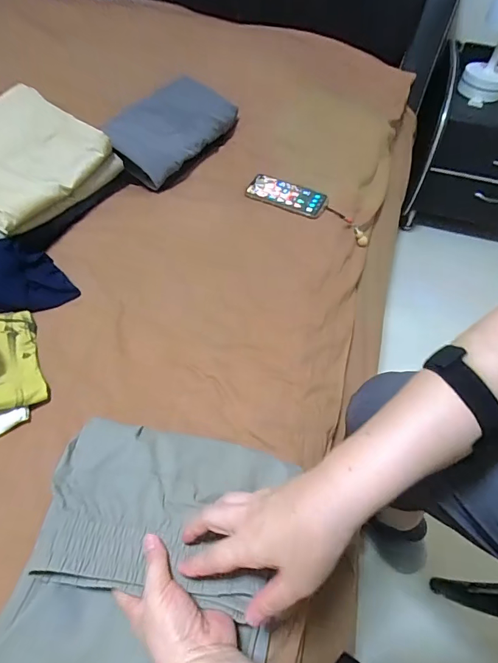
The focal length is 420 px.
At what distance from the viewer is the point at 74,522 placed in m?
0.405

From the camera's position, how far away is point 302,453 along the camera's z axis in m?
0.542

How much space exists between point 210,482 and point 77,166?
58.1 centimetres

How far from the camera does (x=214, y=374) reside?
57.0 centimetres

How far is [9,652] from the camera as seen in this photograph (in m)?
0.374

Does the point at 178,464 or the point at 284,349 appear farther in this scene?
the point at 284,349

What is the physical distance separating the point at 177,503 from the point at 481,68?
62.02 inches

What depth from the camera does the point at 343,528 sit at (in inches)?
12.11

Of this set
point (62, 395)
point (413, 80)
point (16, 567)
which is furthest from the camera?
point (413, 80)

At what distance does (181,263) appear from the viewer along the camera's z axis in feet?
2.204

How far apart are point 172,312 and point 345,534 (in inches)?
16.10

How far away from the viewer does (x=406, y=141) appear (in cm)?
130.0

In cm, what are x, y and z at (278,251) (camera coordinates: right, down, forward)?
(5.1, -13.8, 71.8)

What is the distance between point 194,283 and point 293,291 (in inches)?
6.34

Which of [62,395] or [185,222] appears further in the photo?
[185,222]

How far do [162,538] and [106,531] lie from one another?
0.179 ft

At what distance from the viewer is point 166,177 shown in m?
0.804

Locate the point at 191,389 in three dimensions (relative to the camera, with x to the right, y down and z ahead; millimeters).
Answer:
(-76, 77, 549)

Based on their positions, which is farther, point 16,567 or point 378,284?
point 378,284

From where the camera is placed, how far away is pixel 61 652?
0.389 meters

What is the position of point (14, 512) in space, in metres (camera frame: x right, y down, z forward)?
(-0.256, 0.198, 0.454)

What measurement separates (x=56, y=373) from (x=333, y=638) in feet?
1.574

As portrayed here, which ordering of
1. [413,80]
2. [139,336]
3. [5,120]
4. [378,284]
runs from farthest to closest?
[378,284] → [413,80] → [5,120] → [139,336]
